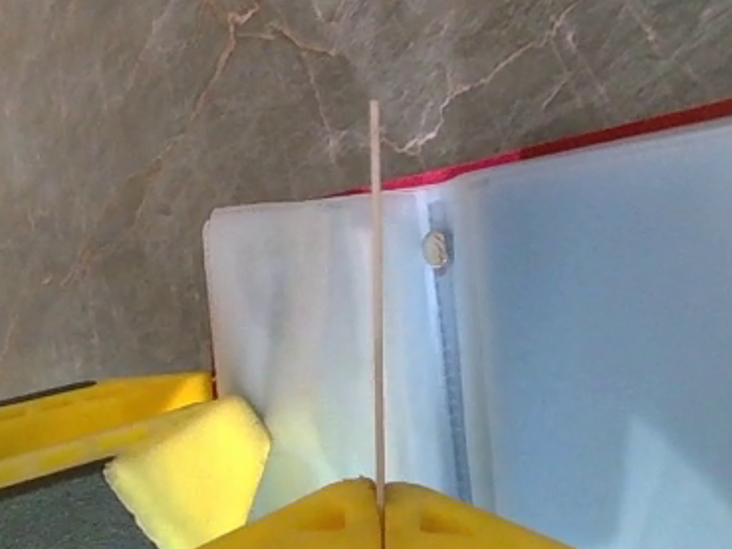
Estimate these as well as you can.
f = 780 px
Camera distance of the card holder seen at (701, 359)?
0.100 m.
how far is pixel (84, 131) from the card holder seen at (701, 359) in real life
0.238 m.
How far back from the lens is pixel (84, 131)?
0.278 m.
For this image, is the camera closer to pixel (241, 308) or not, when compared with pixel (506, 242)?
No.
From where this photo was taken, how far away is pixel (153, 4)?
0.231 m.
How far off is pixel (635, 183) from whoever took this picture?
0.105 m.
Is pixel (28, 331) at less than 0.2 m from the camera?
No.
